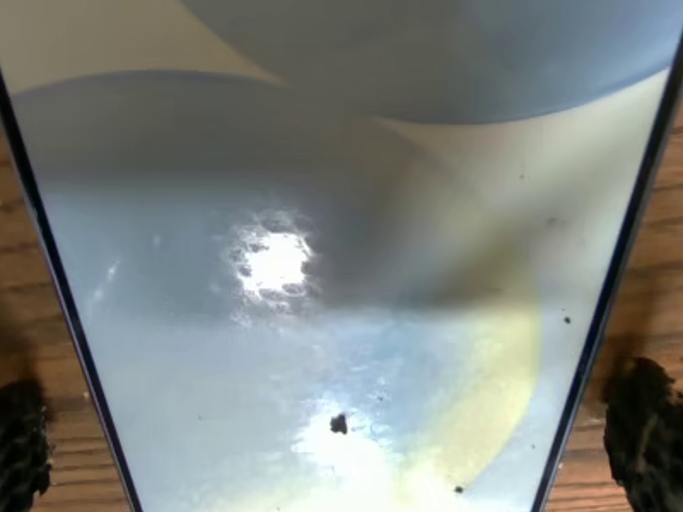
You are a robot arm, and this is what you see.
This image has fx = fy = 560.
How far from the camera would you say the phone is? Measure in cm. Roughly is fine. 6
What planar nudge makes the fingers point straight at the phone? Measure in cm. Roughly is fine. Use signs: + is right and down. 0, -6
